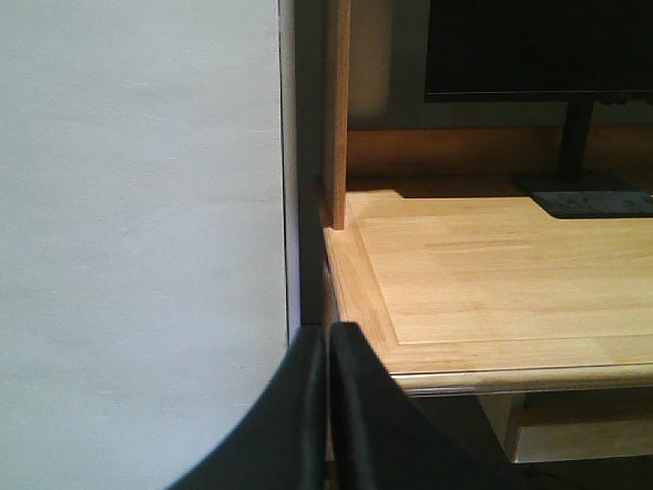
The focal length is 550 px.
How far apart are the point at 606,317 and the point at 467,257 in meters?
0.164

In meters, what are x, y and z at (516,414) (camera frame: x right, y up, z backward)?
(0.173, -0.154, -0.513)

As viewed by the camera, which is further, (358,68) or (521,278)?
(358,68)

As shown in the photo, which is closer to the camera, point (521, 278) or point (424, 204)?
point (521, 278)

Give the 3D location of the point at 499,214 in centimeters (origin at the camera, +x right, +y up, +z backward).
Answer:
(24.5, 4.3, -78.3)

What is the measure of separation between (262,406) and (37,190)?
2.286ft

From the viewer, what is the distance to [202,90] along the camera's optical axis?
645 millimetres

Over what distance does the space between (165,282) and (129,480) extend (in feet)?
1.206

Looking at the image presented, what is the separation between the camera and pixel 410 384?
464 millimetres

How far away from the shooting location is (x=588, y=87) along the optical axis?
73.5 centimetres

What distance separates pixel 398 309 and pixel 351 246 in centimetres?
15.5

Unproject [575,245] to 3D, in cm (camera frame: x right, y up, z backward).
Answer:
(31.1, 0.0, -69.2)

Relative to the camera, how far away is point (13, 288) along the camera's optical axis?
2.416 ft

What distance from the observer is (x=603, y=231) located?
0.733 metres

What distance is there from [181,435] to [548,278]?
0.589 m

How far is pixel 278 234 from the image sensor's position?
0.731 metres

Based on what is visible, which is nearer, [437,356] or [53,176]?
[437,356]

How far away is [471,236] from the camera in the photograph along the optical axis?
0.714 m

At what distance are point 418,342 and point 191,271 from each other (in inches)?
14.21

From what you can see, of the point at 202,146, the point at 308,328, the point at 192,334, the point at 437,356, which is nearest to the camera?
the point at 308,328

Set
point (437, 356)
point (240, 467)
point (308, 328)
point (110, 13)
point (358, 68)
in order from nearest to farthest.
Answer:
point (240, 467)
point (308, 328)
point (437, 356)
point (110, 13)
point (358, 68)

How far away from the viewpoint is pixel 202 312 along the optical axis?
0.774 metres

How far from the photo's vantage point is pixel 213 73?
63.8cm
